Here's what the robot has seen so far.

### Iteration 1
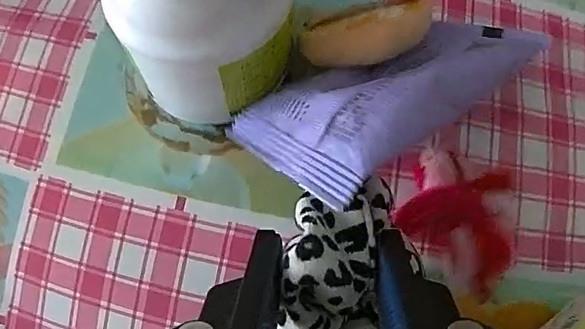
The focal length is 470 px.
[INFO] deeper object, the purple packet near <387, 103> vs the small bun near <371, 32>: small bun

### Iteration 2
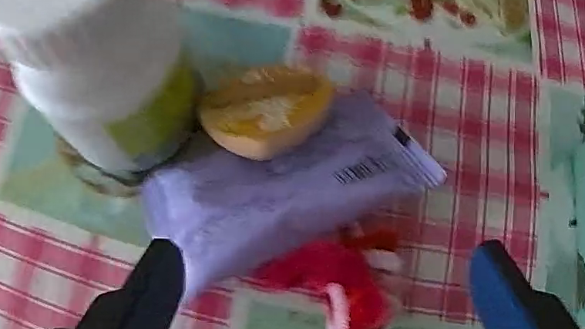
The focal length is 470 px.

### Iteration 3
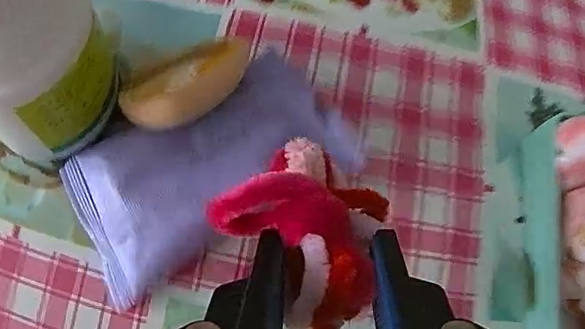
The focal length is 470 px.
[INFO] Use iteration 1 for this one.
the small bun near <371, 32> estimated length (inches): 2
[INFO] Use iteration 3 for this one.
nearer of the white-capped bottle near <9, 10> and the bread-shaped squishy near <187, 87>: white-capped bottle
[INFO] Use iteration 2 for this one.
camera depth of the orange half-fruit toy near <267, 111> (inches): 7
